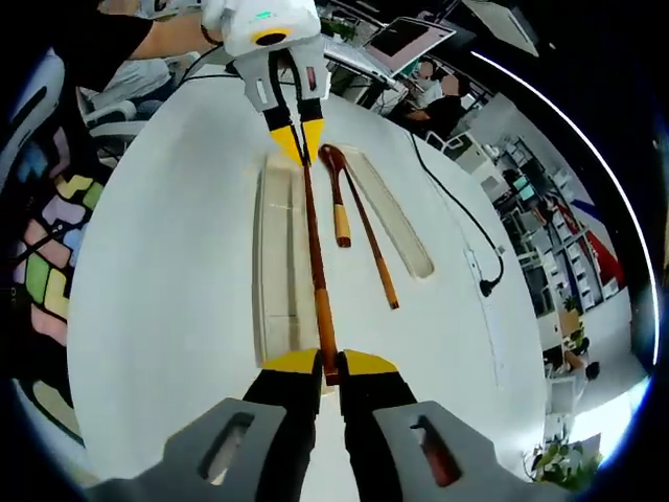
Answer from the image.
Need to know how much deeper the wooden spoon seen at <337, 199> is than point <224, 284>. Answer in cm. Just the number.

10

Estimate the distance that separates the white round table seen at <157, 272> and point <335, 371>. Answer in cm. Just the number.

15

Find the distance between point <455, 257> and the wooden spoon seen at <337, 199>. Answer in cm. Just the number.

25

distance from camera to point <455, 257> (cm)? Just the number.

36

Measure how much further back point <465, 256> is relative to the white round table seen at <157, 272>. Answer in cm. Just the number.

25

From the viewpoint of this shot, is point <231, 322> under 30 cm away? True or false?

True

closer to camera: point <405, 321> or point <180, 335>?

point <180, 335>

